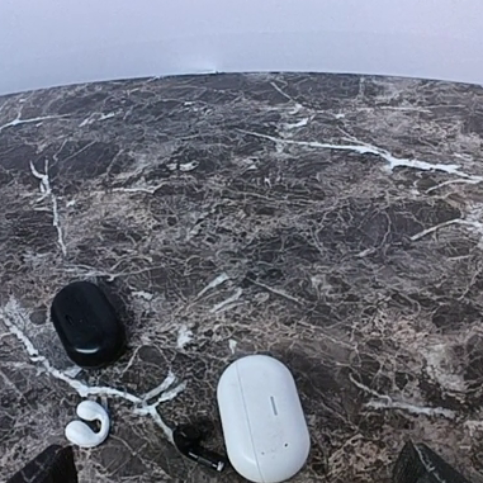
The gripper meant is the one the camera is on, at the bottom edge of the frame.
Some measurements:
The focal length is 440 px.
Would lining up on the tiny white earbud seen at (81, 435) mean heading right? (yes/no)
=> no
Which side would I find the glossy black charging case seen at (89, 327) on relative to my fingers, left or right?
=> left
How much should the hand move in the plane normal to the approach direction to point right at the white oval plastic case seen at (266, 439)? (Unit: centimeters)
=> right 1.4 centimeters; down 6.9 centimeters
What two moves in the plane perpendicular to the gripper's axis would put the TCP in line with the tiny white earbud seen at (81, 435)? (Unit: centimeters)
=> left 8.3 centimeters; down 9.3 centimeters
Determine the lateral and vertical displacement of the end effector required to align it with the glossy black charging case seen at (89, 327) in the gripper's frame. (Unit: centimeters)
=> left 8.7 centimeters; down 5.8 centimeters
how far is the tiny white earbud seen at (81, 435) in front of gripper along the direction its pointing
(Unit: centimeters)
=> approximately 8.7 centimeters
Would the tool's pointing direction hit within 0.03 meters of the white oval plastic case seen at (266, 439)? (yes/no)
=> no
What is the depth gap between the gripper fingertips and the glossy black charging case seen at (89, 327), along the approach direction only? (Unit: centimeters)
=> approximately 14.1 centimeters
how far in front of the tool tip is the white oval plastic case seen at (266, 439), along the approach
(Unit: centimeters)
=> approximately 6.9 centimeters
